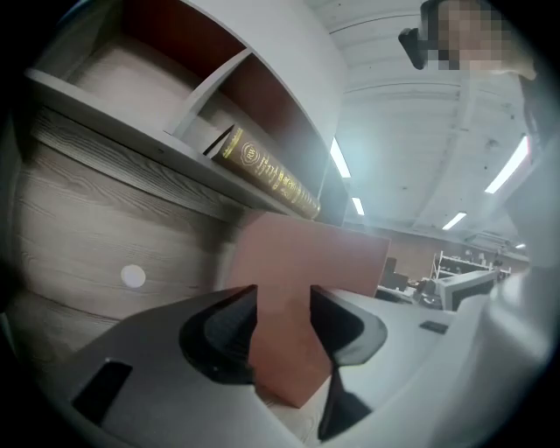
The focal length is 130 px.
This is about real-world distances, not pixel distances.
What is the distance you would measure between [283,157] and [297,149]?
52mm

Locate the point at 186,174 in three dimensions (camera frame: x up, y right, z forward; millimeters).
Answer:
(83, -159, 186)

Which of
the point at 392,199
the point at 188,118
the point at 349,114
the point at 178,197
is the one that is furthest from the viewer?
the point at 392,199

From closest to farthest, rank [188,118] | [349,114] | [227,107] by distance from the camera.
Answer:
[188,118]
[227,107]
[349,114]

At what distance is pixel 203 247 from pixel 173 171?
16.5 cm

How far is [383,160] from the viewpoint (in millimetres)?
1945

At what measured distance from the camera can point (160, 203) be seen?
186mm

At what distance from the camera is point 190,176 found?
0.626 ft

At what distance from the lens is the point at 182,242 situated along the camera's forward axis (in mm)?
229

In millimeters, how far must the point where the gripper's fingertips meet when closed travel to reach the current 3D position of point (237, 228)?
240

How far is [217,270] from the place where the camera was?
296mm

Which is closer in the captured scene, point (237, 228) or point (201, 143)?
point (201, 143)

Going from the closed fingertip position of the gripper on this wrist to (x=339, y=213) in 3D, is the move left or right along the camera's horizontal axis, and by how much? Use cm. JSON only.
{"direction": "right", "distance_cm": 23.5}

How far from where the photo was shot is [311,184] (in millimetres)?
342

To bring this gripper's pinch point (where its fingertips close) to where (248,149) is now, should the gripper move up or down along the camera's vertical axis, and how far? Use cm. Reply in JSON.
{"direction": "up", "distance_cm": 13.9}

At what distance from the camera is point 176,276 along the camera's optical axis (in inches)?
8.88

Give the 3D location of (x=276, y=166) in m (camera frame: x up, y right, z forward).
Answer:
(0.078, -0.007, 0.172)

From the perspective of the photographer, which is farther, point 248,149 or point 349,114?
point 349,114

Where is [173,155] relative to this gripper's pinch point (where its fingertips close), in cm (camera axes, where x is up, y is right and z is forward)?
(13.3, -13.3, 0.7)

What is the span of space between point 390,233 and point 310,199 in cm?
474.3

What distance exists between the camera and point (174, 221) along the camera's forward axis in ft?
0.693

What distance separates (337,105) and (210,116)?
87.3 centimetres

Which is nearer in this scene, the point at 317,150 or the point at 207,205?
the point at 207,205

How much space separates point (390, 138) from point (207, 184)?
8.319 feet

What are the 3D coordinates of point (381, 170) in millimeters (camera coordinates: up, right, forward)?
(1086, 2017, 2189)

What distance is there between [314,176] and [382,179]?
311.2 centimetres

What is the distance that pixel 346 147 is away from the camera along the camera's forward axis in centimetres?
206.0
